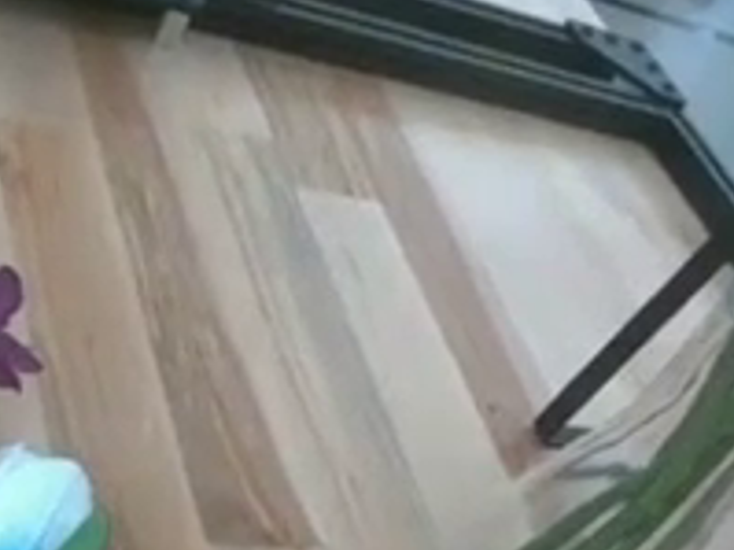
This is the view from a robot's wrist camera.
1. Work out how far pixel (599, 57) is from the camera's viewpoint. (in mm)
Pixel (599, 57) sits about 727 mm away.
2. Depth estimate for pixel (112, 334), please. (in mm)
Pixel (112, 334) sits about 389 mm away.
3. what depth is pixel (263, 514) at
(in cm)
That's 36.2 cm.
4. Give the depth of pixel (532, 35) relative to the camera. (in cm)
70.9 cm.
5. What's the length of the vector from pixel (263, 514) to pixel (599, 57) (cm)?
Around 44.3 cm.
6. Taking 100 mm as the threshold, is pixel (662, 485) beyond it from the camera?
yep
